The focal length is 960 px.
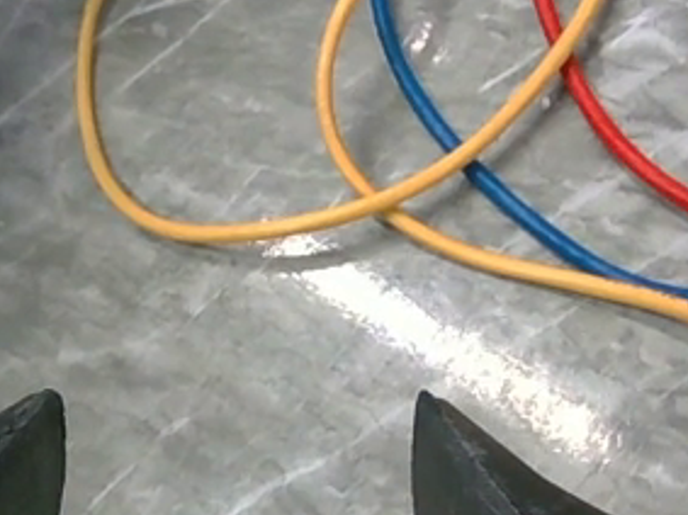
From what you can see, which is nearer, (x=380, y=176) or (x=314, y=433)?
(x=314, y=433)

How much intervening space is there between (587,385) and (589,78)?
0.103 metres

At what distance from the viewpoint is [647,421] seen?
27.3 cm

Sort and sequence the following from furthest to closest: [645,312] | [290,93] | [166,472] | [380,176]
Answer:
[290,93] → [380,176] → [166,472] → [645,312]

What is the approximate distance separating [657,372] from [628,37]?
113 mm

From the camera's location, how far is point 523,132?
31.9 centimetres

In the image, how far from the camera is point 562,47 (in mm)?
311

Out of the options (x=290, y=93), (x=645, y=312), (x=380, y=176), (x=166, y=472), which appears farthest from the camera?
(x=290, y=93)

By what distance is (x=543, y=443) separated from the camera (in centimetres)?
27.8

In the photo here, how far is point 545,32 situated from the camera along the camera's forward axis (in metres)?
0.326

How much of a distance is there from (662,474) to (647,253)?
6.6cm

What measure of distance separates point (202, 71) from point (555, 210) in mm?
146

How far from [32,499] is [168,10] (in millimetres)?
292

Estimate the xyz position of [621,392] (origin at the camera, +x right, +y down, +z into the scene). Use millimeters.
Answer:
(78, 39, 278)

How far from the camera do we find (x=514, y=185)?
1.025ft

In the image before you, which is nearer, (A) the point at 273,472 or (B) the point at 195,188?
(A) the point at 273,472

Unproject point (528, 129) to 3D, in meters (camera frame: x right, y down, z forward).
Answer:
(0.059, -0.041, 0.319)

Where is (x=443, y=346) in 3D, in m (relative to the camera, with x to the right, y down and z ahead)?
(0.030, 0.028, 0.298)

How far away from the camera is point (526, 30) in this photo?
33.4cm

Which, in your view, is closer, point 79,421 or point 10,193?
point 79,421

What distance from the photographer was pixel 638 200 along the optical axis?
29.9 centimetres

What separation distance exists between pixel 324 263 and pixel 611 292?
92mm

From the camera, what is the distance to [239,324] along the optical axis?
1.051 ft
